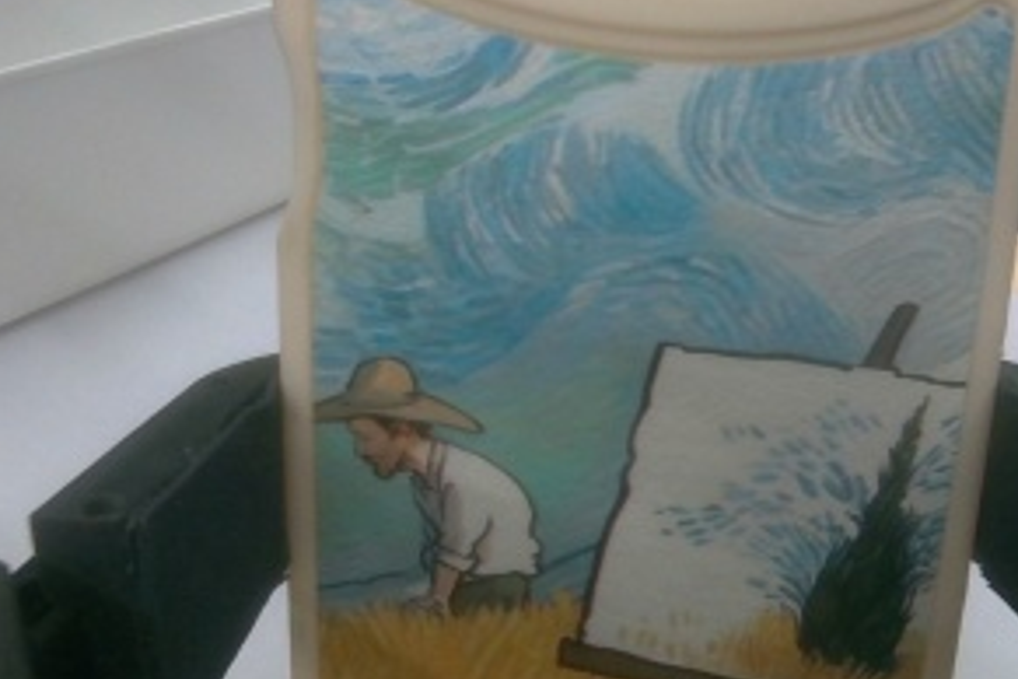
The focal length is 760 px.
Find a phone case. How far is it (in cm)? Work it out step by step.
Position in the image: (648, 236)
Edge pixels: (285, 336), (998, 336)
Apparent size = 998 - 285 = 713 px
True size ~ 6.9 cm
Distance from the camera = focal length * true size / apparent size = 760 * 6.9 / 713 = 7.4 cm
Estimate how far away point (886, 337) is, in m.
0.072
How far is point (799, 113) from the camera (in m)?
0.068
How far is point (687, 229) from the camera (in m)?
0.069
